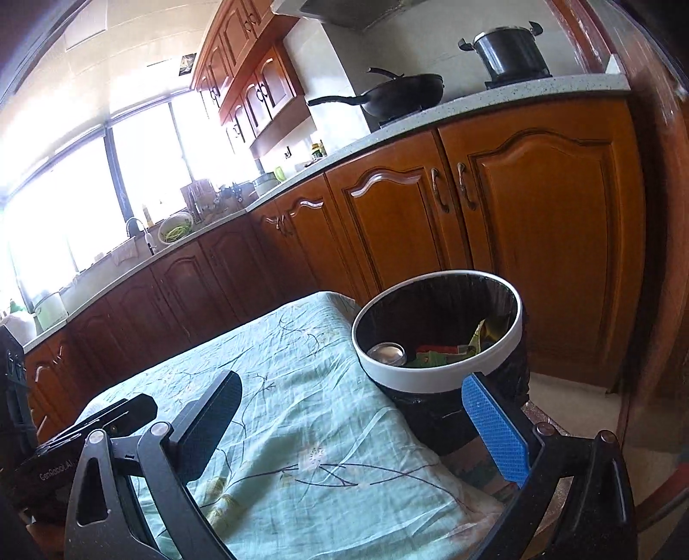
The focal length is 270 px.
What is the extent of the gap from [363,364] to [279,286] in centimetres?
151.4

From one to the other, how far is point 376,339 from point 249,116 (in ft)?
5.90

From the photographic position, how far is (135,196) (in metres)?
1.50

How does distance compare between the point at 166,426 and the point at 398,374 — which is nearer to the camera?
the point at 166,426

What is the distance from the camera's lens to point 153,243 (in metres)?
1.48

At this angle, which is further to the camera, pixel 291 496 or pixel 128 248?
pixel 128 248

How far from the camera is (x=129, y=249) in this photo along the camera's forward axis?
4.677 ft

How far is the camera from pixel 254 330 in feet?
1.61

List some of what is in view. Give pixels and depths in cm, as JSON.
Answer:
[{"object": "metal can", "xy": [389, 354], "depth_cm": 29.3}]

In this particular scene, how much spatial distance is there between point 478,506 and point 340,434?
0.13 meters

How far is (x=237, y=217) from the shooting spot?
1477 mm

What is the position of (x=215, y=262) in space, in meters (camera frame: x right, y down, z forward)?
(-0.799, -0.193, 1.430)

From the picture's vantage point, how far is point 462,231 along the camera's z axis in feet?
1.91

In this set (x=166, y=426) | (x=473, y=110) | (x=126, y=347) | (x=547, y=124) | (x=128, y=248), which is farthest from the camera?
(x=128, y=248)

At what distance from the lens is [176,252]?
1.28 meters

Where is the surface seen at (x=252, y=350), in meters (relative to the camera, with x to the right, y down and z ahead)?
(-0.165, 0.092, 0.419)

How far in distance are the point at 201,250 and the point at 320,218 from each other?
85.1cm

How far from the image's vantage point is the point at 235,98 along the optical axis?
4.520 feet
